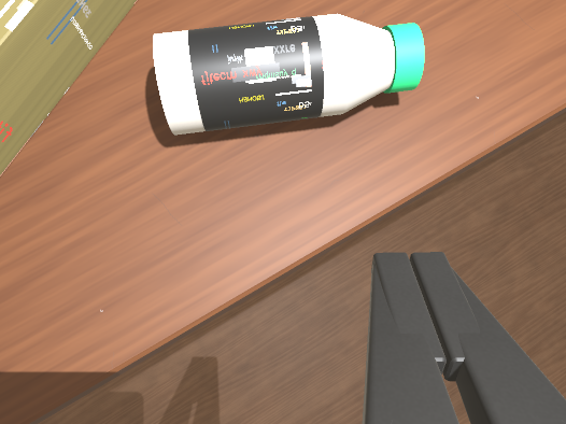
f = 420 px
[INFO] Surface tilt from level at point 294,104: 72°
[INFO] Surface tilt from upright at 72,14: 0°
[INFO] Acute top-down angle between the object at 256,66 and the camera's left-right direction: 9°
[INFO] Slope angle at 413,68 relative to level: 51°
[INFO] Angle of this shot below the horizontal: 74°
